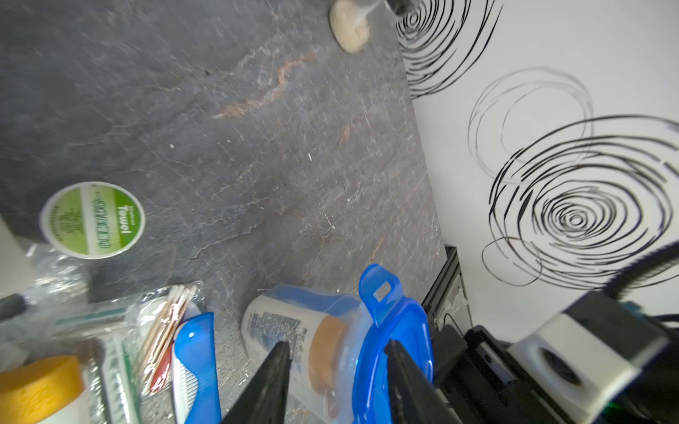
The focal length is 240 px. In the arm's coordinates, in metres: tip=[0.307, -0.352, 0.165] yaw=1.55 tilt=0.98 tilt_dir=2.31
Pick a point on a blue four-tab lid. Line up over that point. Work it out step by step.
Blue four-tab lid: at (399, 317)
Where the gripper would land: (203, 298)
Gap right in the picture ~ 0.050 m
Gap up in the picture ~ 0.002 m
Picture right, in the arm's axes = (cos(yaw), sin(yaw)) = (cos(1.55), sin(1.55)) = (0.021, 1.000)
Picture up, in the arm's axes = (-sin(yaw), cos(yaw)) = (-1.000, 0.021)
Move = gap right * picture right + gap up * picture up = 0.050 * (0.021, 1.000) + 0.002 * (-1.000, 0.021) = (-0.001, 0.050) m
New position = tip + move = (0.307, -0.352) + (-0.001, 0.050) = (0.306, -0.302) m
Length of the move = sqrt((-0.001)**2 + 0.050**2) = 0.050 m
Already lined up (within 0.02 m)? 0.050 >= 0.02, so no
